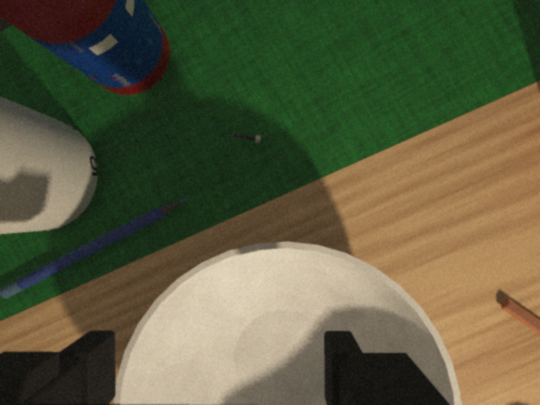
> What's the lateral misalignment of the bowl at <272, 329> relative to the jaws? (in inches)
Roughly 0.7 in to the right.
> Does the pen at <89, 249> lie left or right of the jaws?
It's left for the pen at <89, 249>.
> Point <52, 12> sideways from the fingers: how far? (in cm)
For point <52, 12>: 7.1 cm to the left.
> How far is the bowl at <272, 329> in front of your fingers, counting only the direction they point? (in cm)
9.4 cm forward.
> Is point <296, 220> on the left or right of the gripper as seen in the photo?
Going by the photo, right.
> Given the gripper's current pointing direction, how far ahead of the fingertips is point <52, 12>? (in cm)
Approximately 1.1 cm.
